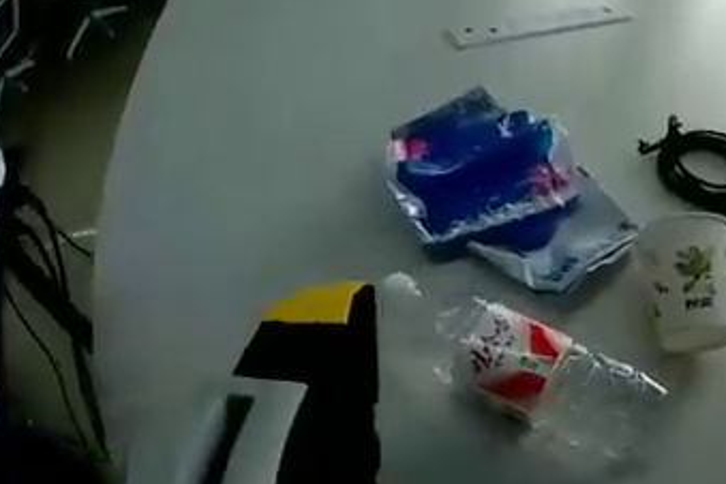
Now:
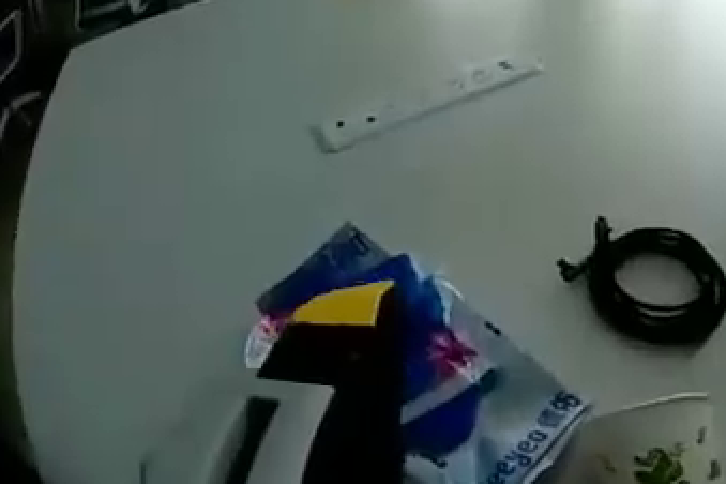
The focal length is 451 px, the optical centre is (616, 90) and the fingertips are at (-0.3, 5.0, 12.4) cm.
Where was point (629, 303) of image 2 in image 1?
[688, 177]
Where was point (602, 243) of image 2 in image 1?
[673, 132]
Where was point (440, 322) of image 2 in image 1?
[544, 155]
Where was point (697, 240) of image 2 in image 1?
out of view
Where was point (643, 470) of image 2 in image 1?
[682, 261]
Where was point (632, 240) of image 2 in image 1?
[697, 138]
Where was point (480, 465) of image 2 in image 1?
[554, 262]
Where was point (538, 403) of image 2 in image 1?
[607, 226]
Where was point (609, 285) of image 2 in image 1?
[674, 163]
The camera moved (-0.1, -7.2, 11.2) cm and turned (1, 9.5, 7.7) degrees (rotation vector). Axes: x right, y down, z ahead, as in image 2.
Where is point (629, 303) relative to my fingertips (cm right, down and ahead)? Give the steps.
In image 1: (688, 177)
Lens distortion: too large to triangulate
Estimated depth ≈ 29.6 cm
Right of the camera ≈ 0.9 cm
Down from the camera ≈ 15.2 cm
Offset = (right, down, depth) - fingertips = (0.9, 15.2, 29.6) - (-0.3, 5.0, 12.4) = (1.2, 10.2, 17.2) cm
Is that point where the fingertips would close? no
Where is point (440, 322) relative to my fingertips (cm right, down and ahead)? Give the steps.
In image 1: (544, 155)
Lens distortion: too large to triangulate
Estimated depth ≈ 23.1 cm
Right of the camera ≈ -10.6 cm
Down from the camera ≈ 14.0 cm
Offset = (right, down, depth) - fingertips = (-10.6, 14.0, 23.1) - (-0.3, 5.0, 12.4) = (-10.3, 9.0, 10.7) cm
Is that point where the fingertips would close? no
